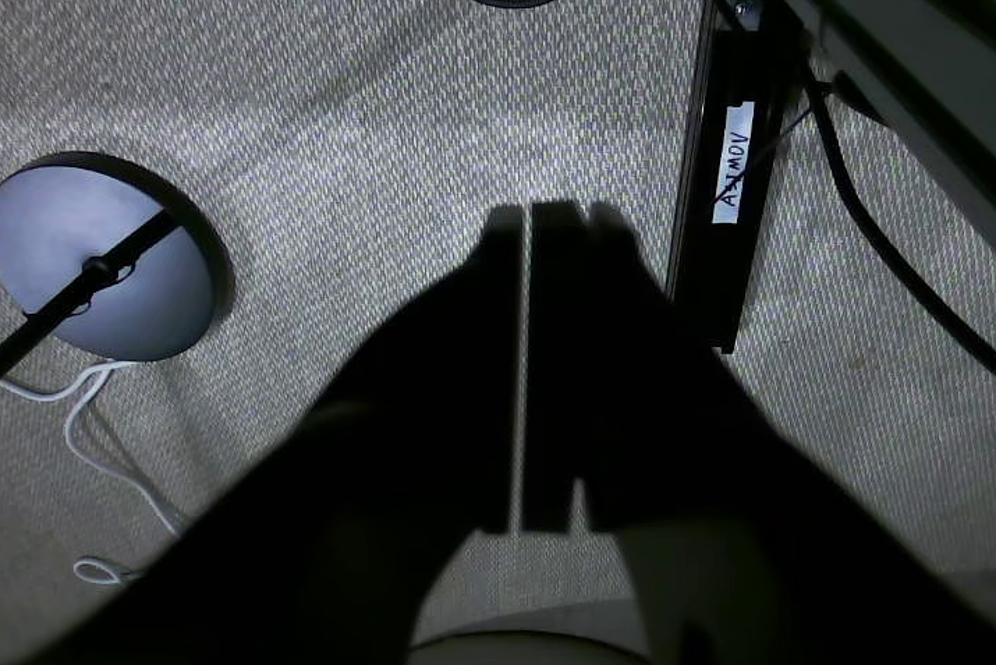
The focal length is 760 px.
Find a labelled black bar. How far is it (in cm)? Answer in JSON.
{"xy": [729, 195], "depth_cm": 90.7}
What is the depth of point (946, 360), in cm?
103.9
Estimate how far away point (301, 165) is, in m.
1.001
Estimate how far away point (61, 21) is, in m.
0.904
